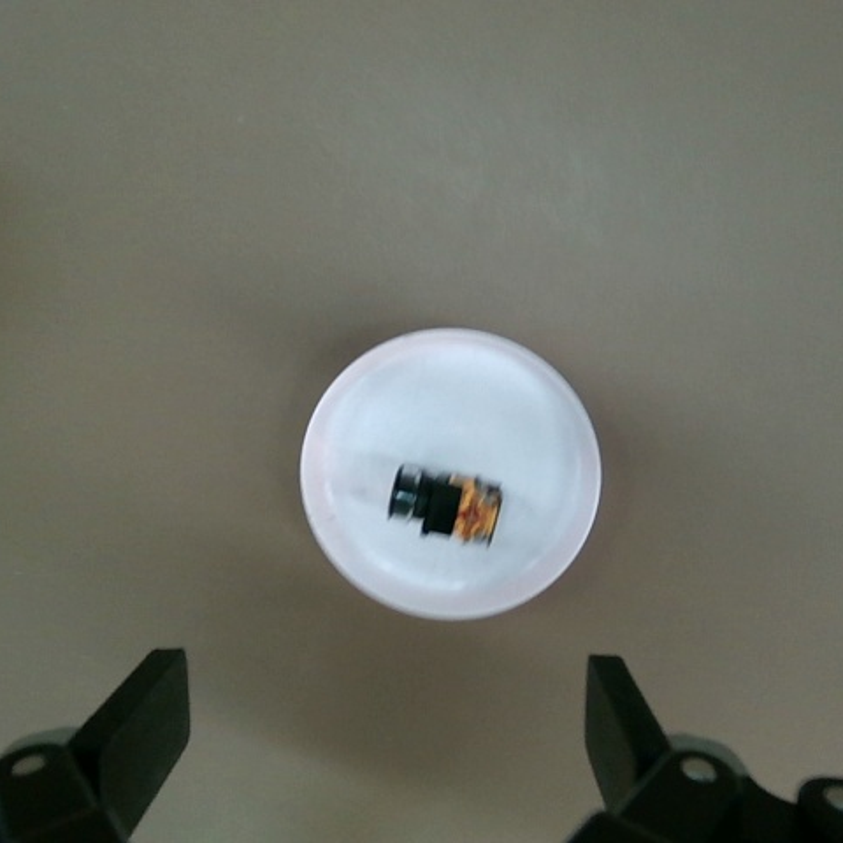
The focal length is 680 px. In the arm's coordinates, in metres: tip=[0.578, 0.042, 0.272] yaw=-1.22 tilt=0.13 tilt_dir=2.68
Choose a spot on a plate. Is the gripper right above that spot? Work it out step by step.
Plate: pixel (452, 396)
Where the gripper would land: (456, 432)
Error right in the image: about -0.003 m
Error up in the image: about 0.024 m
Image right, in the arm's axes = (cos(yaw), sin(yaw)) = (cos(-1.22), sin(-1.22)) = (0.344, -0.939)
Image up, in the arm's axes = (-sin(yaw), cos(yaw)) = (0.939, 0.344)
Move = error right * image right + error up * image up = -0.003 * (0.344, -0.939) + 0.024 * (0.939, 0.344) = (0.022, 0.011) m
New position = tip + move = (0.578, 0.042) + (0.022, 0.011) = (0.600, 0.053) m
Length of the move = sqrt(0.022^2 + 0.011^2) = 0.025 m
Lined up (within 0.02 m)? 0.025 >= 0.02, so no
